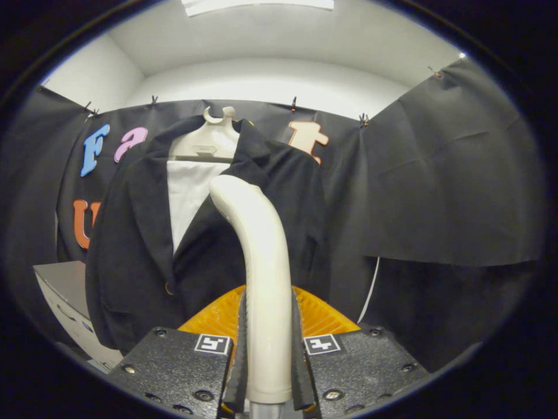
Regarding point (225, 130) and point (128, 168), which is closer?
point (128, 168)

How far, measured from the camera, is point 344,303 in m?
0.688

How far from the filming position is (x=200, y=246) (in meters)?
0.240

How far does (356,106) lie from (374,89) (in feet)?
1.332

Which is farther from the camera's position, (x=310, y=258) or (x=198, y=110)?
(x=198, y=110)

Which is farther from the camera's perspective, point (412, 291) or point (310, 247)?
point (412, 291)

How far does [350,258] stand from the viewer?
73.1 cm

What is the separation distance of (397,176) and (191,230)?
689 mm

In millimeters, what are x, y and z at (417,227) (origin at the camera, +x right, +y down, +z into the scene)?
(432, 63, 463)

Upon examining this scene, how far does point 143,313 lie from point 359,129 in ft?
3.883

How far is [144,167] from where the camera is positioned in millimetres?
247

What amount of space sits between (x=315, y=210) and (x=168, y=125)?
0.889 m

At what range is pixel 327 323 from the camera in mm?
83

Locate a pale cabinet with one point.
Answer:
(63, 297)

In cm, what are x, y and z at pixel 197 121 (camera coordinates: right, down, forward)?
(-16.2, -20.5, 31.4)

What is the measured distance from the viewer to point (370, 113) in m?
0.915

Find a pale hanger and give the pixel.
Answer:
(206,142)

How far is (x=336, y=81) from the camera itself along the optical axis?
3.156ft

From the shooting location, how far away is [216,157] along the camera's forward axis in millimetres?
292
